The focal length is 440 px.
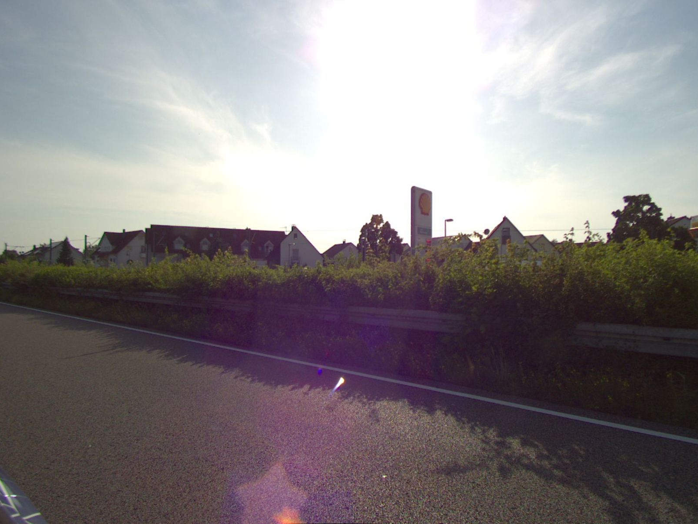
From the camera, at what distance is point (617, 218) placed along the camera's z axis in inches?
1939

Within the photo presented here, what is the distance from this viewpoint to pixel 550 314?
17.2 feet

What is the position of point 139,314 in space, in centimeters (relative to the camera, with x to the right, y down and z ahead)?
(-578, 141, 1193)

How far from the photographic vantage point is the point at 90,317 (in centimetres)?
1358

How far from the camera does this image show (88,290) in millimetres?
15430

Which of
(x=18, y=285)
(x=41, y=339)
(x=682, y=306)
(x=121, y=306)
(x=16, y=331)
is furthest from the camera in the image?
(x=18, y=285)

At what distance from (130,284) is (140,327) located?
249 cm

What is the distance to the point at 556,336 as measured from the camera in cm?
524

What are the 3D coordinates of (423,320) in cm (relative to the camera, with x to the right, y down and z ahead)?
(113, 87, 667)

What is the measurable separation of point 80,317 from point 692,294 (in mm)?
14819

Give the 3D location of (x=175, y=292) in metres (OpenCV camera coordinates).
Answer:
(-4.34, 0.74, 10.79)

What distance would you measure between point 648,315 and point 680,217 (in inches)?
2386

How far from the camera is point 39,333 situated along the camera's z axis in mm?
10024

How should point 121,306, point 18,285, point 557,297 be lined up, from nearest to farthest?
point 557,297 < point 121,306 < point 18,285

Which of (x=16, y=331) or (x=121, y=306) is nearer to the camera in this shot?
(x=16, y=331)

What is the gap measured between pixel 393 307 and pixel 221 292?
455 centimetres

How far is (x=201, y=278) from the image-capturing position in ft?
35.1

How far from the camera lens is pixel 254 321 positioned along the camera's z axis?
8.95 meters

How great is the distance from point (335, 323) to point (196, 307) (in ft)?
13.4

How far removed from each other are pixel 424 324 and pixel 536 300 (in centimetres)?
164

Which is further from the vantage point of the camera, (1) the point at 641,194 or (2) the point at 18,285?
(1) the point at 641,194

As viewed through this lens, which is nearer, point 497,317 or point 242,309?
point 497,317

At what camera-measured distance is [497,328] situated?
5.81m
